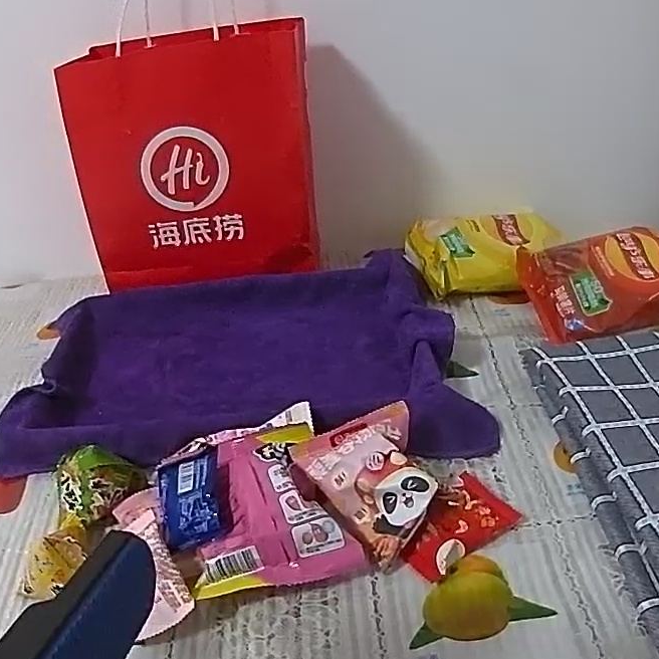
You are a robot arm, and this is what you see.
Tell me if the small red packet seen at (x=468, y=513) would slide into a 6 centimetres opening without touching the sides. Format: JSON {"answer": true}
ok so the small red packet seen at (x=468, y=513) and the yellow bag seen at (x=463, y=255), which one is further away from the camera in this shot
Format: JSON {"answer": "yellow bag"}
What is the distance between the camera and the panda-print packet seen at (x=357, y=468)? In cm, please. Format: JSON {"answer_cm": 37}
